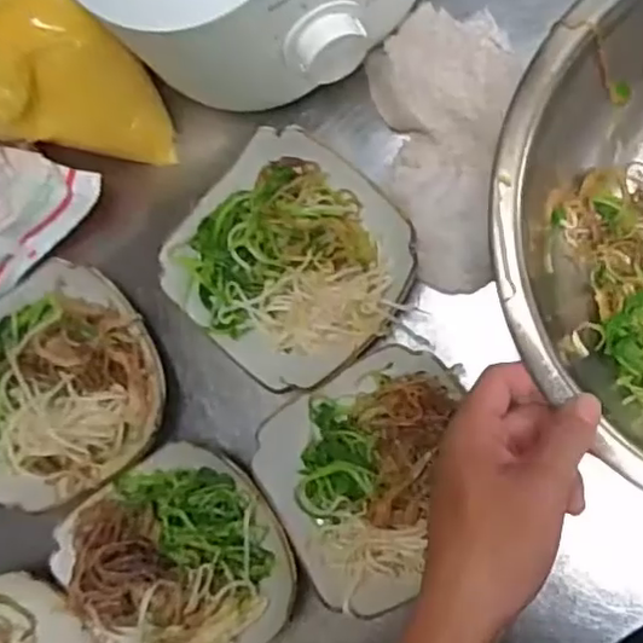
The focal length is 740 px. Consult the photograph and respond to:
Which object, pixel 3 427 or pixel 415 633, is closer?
pixel 415 633

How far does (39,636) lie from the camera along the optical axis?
0.514 m

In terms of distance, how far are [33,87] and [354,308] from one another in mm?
219

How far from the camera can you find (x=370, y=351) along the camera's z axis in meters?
0.458

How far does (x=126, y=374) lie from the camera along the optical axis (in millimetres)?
487

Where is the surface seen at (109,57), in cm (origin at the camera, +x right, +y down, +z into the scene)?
(-11.6, -14.9, 45.3)

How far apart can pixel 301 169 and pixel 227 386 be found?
0.492 feet

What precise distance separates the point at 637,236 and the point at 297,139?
214 mm

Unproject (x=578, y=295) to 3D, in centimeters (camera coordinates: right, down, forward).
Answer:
(15.5, -1.5, 42.7)

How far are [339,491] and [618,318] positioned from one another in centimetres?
19.4

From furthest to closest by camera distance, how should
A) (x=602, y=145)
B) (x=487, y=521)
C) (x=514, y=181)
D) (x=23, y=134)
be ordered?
1. (x=23, y=134)
2. (x=602, y=145)
3. (x=514, y=181)
4. (x=487, y=521)

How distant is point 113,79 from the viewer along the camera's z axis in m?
0.466

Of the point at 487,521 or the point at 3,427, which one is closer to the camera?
the point at 487,521

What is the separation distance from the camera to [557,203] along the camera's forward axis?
1.365ft

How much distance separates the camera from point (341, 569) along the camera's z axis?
1.472 feet

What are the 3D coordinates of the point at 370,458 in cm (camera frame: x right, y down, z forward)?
(3.0, 8.0, 42.9)

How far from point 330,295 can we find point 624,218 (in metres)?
0.184

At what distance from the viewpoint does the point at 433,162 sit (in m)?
0.459

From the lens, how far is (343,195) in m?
0.465

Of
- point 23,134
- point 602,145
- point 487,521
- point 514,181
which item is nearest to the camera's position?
point 487,521

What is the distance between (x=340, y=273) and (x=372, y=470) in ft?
0.393

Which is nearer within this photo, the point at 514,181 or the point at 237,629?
the point at 514,181

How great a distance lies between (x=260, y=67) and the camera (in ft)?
1.432
